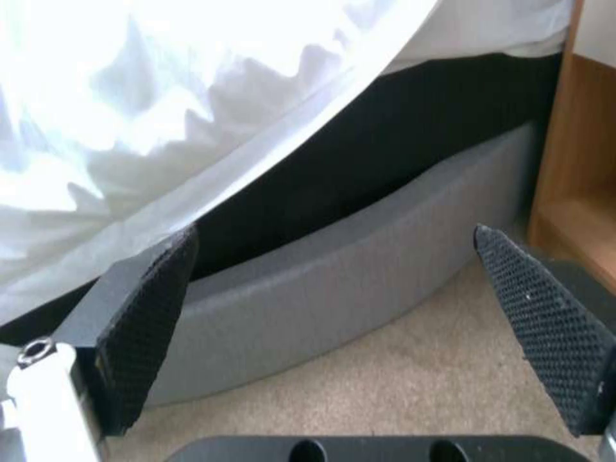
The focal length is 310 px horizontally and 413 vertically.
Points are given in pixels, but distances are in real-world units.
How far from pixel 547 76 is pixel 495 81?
0.292 ft

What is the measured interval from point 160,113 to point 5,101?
0.436ft

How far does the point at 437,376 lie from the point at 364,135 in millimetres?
300

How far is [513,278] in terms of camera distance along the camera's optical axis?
0.326 feet

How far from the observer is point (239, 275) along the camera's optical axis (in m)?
0.453

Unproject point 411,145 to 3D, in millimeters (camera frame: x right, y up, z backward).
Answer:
(144, 89, -452)

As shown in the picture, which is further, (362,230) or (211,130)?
(362,230)

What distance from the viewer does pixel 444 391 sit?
0.465m

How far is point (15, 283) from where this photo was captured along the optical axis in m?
0.355

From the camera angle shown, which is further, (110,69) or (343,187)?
(343,187)

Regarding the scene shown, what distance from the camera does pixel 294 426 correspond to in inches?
19.18

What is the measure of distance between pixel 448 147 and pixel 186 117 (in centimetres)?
37.2

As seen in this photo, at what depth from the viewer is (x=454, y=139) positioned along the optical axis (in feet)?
1.547

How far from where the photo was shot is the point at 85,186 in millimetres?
321

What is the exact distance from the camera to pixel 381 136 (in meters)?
0.428

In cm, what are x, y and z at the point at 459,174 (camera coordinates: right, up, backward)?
(22.8, 6.2, -48.2)

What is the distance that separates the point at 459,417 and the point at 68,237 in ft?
1.732

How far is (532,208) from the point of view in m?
0.547

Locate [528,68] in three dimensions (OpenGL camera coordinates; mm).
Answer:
(303, 167, -437)

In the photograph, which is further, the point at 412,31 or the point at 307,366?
the point at 307,366

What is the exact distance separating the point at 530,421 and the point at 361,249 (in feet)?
0.929
